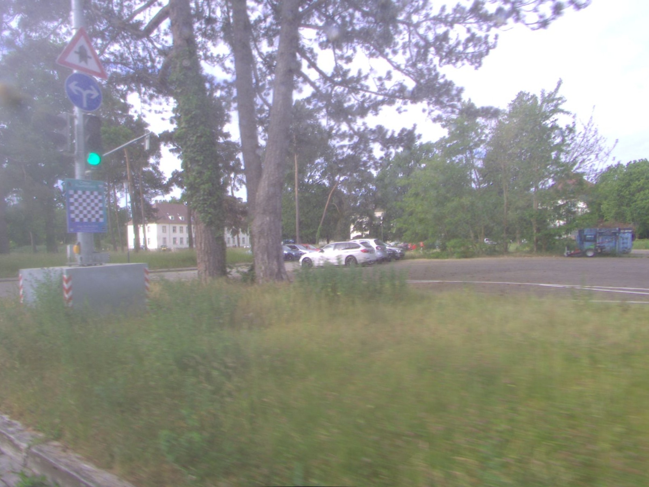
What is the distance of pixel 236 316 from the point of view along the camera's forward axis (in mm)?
6303

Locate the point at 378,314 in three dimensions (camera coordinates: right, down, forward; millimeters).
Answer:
(800, 1020, 5980)

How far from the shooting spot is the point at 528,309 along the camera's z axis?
593cm

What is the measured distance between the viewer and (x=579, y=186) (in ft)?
76.8

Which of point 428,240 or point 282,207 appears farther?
point 428,240

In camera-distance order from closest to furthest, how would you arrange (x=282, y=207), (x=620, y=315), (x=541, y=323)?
1. (x=541, y=323)
2. (x=620, y=315)
3. (x=282, y=207)

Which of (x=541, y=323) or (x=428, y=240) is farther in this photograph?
(x=428, y=240)

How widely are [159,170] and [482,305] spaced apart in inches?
2441

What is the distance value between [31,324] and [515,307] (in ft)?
21.0

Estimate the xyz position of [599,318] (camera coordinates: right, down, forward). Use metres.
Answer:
(3.60, 0.96, 5.40)

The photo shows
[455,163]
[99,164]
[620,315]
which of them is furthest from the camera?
[455,163]

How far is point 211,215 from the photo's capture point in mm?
9197

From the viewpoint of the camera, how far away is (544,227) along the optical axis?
85.0 feet

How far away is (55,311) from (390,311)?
4.62 metres

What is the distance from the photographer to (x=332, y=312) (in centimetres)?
623

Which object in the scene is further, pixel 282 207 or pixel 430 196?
pixel 430 196

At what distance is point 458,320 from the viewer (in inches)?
217

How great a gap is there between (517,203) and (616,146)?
577 cm

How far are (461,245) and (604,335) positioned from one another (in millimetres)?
23025

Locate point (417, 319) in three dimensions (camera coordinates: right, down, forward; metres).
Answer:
(1.34, 1.06, 5.79)

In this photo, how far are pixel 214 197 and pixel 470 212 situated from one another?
74.8 feet

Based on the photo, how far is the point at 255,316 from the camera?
5.98 metres

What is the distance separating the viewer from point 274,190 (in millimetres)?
9672
